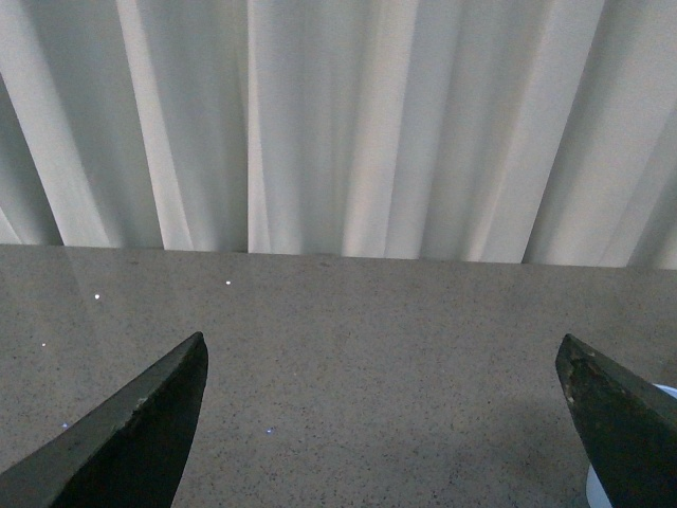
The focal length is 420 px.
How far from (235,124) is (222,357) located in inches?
12.71

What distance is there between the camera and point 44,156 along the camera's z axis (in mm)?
582

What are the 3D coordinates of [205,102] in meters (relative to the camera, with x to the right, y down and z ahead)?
(-0.177, -0.211, 0.562)

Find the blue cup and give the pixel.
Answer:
[592,490]

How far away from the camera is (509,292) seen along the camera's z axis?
1.945 ft

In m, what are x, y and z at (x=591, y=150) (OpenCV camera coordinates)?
(0.344, -0.148, 0.568)

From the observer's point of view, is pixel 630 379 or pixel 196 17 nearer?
pixel 630 379

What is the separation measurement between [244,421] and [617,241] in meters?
0.60

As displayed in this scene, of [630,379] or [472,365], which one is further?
[472,365]

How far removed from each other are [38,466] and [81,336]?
1.671ft

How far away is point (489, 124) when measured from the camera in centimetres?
56.9

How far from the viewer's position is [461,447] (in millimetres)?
380

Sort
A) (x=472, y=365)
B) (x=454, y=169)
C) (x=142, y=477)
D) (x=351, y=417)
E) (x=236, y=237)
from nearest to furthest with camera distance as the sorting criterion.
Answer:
(x=142, y=477)
(x=351, y=417)
(x=472, y=365)
(x=454, y=169)
(x=236, y=237)

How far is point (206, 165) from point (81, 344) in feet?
0.93

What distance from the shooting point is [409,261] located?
65.9 centimetres

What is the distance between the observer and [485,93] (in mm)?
547

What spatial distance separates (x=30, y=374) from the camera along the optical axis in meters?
0.44

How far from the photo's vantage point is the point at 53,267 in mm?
623
